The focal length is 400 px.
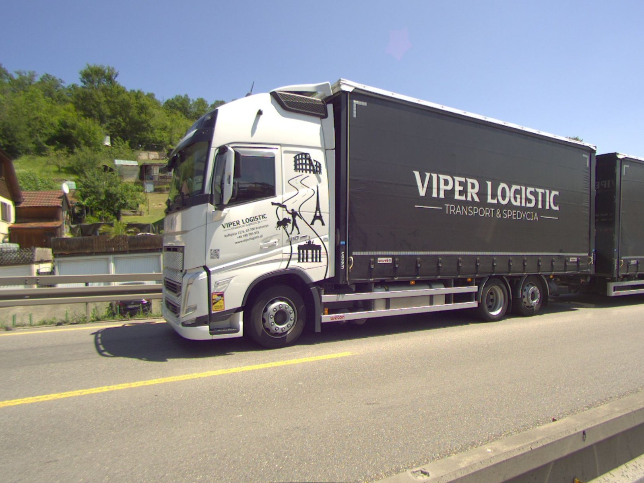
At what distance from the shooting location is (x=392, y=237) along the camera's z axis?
6.70 meters

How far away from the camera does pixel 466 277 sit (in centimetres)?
910

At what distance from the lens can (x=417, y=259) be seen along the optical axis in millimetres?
7188

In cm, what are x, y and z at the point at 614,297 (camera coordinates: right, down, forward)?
(877, 162, 1203)

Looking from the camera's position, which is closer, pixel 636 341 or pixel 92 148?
pixel 636 341

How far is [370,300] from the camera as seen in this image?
269 inches

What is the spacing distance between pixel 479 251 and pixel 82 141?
59.3 meters

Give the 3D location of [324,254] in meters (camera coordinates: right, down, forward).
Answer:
(0.04, 0.20, 6.51)

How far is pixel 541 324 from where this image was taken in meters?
7.71

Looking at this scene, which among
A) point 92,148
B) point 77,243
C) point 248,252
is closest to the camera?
point 248,252

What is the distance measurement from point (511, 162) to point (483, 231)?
5.31ft

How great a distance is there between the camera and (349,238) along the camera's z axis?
6.47 metres

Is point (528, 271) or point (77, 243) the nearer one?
point (528, 271)

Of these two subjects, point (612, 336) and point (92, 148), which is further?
point (92, 148)

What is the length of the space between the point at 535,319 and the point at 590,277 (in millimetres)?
3622

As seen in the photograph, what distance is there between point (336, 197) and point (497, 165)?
3.94 metres

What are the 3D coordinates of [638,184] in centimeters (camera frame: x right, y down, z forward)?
(880, -151, 1120)

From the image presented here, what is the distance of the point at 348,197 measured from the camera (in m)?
6.48

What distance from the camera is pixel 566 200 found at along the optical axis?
9674 millimetres

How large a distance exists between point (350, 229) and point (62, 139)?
75.0 m

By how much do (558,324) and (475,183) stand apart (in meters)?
3.04

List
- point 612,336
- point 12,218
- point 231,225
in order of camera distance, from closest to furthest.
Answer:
point 231,225 < point 612,336 < point 12,218

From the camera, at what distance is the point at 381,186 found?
664cm
